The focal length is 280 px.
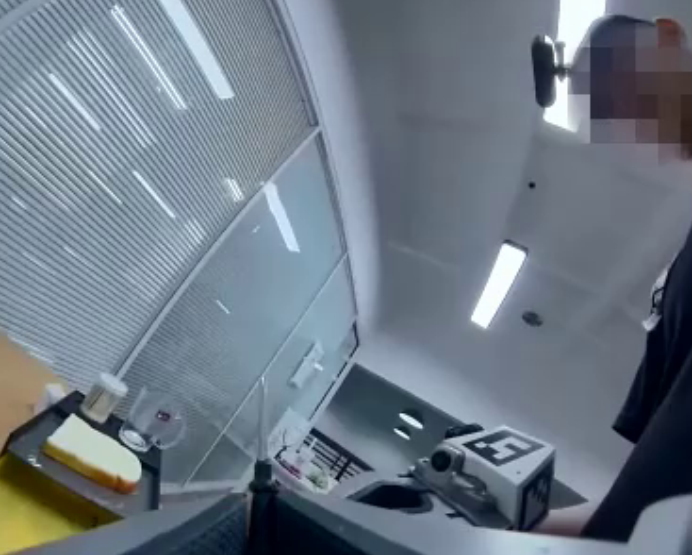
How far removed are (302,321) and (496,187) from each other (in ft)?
6.66

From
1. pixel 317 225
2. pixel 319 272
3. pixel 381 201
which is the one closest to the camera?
pixel 317 225

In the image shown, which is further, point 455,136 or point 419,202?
point 419,202

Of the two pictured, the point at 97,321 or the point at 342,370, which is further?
the point at 342,370

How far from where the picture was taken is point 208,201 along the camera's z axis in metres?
1.11

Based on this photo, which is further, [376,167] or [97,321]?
[376,167]

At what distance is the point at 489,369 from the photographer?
11.548 ft

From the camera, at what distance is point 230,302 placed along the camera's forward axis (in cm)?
139.4

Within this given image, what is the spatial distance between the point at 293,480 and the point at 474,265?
112.00 inches

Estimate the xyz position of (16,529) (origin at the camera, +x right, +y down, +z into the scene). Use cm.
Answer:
(-30.3, 23.4, 7.7)

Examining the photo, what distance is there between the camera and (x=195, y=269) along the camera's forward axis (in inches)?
44.22

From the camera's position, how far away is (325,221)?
6.648ft

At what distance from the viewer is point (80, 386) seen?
0.70 m

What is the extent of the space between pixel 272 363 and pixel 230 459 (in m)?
0.91

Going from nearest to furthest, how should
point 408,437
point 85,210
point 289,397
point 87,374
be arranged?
point 85,210 < point 87,374 < point 289,397 < point 408,437

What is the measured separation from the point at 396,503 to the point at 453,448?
63 millimetres

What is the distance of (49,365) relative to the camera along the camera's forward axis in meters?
0.59

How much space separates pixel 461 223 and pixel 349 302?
4.441 ft

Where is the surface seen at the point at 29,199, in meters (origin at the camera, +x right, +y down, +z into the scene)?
(-0.841, -0.292, 0.491)

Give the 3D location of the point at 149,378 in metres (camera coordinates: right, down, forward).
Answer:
(-0.875, 0.438, 1.015)

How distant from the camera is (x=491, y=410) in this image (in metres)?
3.21

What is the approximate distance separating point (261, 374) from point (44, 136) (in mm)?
1813

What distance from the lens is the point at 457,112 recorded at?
7.242ft
